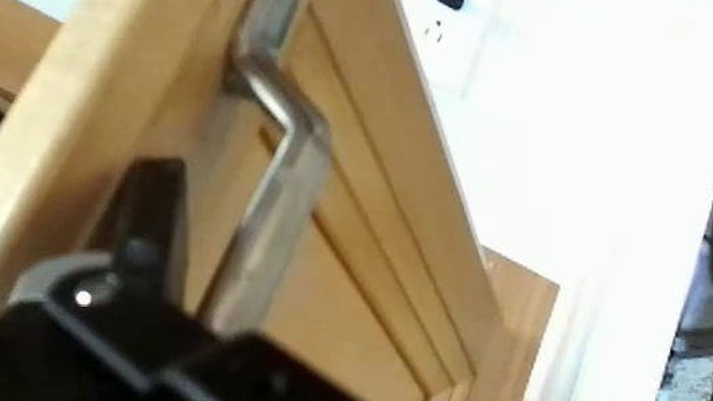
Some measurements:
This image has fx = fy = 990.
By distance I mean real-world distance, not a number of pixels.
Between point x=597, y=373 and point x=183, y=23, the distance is 71.8 centimetres.
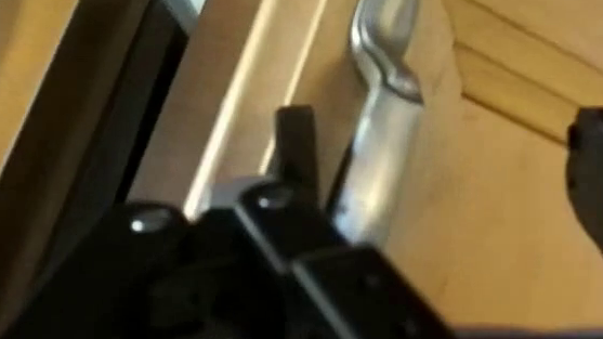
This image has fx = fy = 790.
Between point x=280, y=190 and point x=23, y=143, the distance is 15.8 centimetres.
